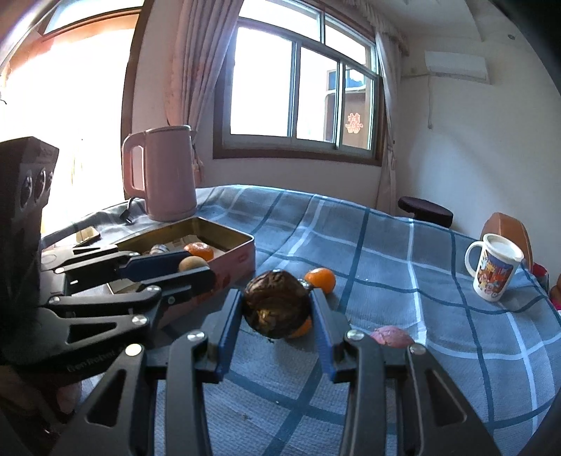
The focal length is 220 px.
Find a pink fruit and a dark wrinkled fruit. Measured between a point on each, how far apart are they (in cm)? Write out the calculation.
Pink fruit: pixel (391, 336), depth ≈ 14.1 cm
Dark wrinkled fruit: pixel (275, 303), depth ≈ 10.7 cm
Offset across the image ≈ 10.3 cm
Depth offset = 14.1 − 10.7 = 3.4 cm
Total distance = √(offset across the image² + depth offset²) = √(10.3² + 3.4²) = 10.8 cm
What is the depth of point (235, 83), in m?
1.115
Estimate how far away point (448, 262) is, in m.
0.317
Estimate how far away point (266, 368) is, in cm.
16.3
